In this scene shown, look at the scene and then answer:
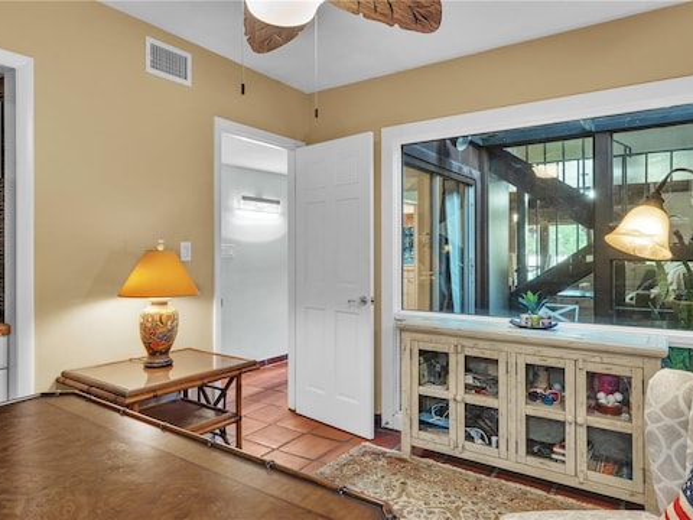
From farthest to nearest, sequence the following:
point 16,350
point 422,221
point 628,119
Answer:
point 422,221, point 628,119, point 16,350

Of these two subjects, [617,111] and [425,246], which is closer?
[617,111]

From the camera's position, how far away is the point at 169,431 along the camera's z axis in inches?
55.3

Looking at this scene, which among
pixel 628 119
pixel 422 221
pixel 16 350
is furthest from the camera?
pixel 422 221

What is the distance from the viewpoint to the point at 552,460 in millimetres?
2478

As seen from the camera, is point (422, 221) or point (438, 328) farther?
point (422, 221)

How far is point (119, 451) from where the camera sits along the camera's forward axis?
4.08 feet

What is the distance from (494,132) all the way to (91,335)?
2685mm

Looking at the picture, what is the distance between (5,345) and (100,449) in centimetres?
143

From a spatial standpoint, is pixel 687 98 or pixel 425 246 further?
pixel 425 246

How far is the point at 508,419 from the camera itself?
2.58 metres

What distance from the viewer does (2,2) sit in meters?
2.20

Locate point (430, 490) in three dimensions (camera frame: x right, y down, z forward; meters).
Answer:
(0.45, 1.22, 2.50)

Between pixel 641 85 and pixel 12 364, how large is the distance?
350cm

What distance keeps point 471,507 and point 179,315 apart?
6.45 ft

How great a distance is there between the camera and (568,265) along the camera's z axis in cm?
296

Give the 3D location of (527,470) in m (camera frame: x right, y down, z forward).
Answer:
(0.98, 1.14, 2.53)

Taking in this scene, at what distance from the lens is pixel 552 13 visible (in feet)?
8.35

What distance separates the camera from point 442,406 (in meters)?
2.90

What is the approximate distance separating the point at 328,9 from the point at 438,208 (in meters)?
1.57

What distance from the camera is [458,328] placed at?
2760mm

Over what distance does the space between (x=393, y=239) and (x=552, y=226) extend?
1063mm

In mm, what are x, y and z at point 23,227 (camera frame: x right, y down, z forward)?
(-1518, -153, 2268)
